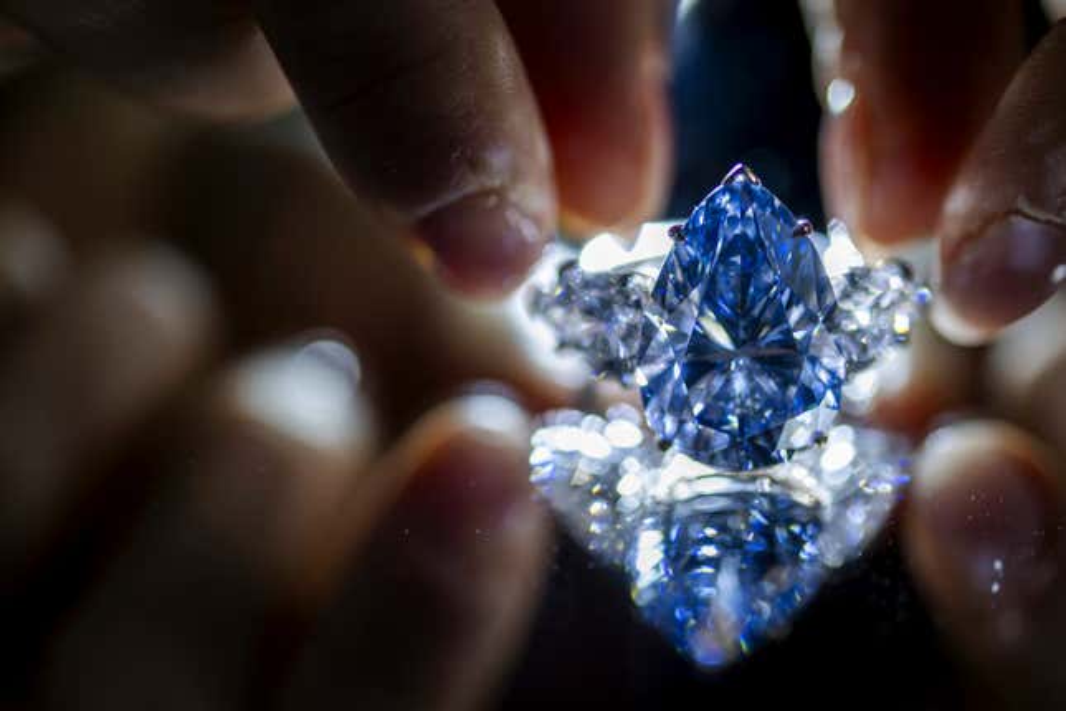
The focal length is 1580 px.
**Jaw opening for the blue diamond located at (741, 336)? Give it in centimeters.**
1.5 cm

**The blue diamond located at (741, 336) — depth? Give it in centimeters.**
12.6 cm

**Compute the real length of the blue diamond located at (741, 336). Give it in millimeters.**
24 mm

